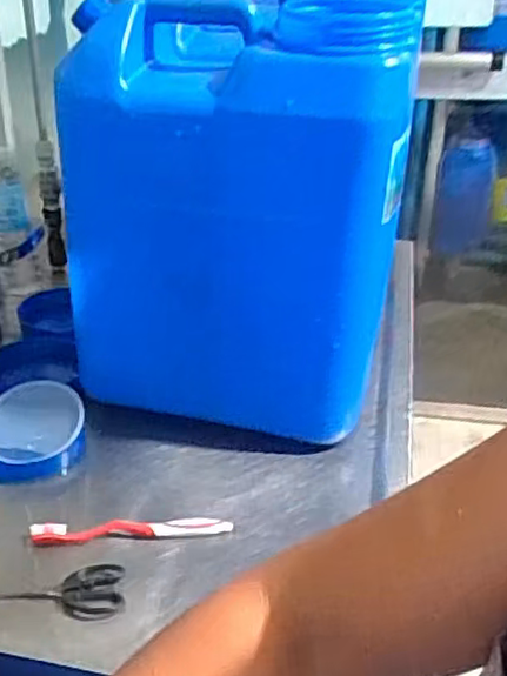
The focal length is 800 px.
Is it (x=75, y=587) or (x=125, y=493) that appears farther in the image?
(x=125, y=493)

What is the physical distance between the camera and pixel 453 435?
7.576ft

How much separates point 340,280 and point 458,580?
468mm

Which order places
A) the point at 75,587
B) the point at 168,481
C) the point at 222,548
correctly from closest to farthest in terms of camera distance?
the point at 75,587
the point at 222,548
the point at 168,481

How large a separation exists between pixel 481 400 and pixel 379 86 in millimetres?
2037

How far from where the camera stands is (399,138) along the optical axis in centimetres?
71.5

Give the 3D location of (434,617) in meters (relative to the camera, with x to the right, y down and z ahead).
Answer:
(0.073, 0.113, 0.320)

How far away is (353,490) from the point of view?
2.659 ft

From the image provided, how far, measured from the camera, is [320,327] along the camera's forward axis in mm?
772

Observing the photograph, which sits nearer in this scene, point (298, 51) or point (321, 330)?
point (298, 51)

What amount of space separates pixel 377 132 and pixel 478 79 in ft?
4.553

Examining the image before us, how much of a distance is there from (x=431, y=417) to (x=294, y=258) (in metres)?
1.806

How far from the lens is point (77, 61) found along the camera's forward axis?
0.713 metres

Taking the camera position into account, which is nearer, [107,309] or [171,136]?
[171,136]

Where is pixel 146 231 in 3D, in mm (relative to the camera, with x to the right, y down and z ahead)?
(-103, -102, 769)

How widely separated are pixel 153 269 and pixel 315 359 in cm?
18.1

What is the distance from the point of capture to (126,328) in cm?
81.6

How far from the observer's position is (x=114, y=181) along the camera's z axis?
2.511ft

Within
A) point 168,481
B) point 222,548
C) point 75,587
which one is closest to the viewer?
point 75,587

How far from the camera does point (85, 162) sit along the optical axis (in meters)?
0.763

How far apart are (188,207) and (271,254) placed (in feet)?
0.286

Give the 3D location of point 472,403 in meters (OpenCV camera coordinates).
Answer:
(0.679, 0.210, 2.556)

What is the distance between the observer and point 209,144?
0.712 m
